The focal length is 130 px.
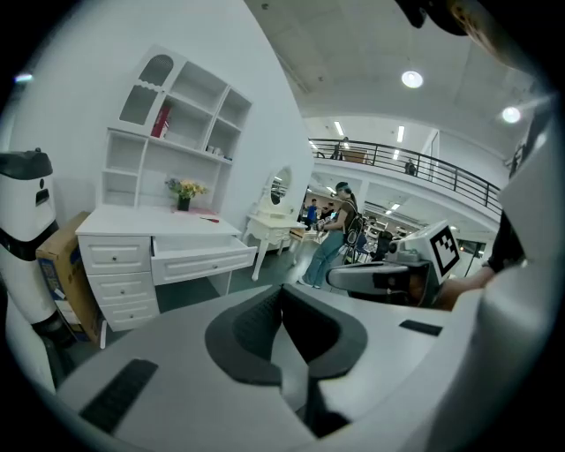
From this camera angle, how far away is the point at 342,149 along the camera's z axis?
423.9 cm

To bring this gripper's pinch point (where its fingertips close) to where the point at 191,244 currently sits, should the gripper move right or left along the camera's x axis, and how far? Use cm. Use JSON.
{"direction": "left", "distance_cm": 58.9}

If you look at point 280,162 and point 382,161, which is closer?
point 280,162

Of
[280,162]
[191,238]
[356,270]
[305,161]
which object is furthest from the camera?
[305,161]

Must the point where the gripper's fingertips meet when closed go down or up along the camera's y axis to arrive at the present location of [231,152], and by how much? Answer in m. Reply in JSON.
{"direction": "up", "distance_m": 0.714}

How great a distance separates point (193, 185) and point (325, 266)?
6.199ft

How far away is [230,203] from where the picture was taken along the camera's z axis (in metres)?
1.525

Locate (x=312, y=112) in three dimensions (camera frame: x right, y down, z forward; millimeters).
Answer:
(1124, -3866, 3822)

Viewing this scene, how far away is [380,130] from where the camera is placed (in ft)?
11.197

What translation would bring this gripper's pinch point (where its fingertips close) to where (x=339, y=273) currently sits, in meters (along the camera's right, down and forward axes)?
(0.066, 0.011, 0.044)

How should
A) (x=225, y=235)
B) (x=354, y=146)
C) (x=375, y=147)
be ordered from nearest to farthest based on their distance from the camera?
1. (x=225, y=235)
2. (x=375, y=147)
3. (x=354, y=146)

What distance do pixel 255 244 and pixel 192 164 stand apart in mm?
1399

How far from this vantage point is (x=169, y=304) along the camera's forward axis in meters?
0.851

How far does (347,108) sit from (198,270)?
5061 millimetres

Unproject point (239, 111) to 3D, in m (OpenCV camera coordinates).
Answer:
(-0.423, -1.140, 1.101)

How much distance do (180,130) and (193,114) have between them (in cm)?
17.9

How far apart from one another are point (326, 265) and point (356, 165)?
3.671 m

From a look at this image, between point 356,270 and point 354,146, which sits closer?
point 356,270

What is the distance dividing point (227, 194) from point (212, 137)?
0.590m

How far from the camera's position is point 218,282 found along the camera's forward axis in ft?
3.991

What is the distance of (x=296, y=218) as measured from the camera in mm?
2754

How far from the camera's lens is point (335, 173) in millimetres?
4368

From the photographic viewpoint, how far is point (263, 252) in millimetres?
1609

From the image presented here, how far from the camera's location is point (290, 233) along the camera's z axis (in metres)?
1.995

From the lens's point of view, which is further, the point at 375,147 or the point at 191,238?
the point at 375,147

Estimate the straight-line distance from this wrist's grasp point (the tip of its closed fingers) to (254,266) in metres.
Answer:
1.989

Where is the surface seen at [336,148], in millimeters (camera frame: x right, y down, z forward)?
(2054, -2717, 4322)
